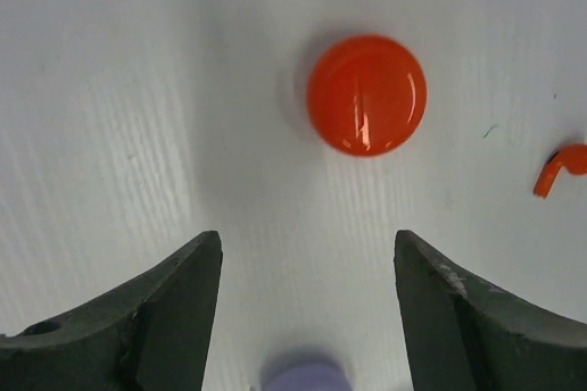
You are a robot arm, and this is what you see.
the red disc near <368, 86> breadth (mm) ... 48
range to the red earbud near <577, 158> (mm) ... 206
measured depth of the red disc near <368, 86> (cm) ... 17.3
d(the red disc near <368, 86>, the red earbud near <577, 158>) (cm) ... 11.0
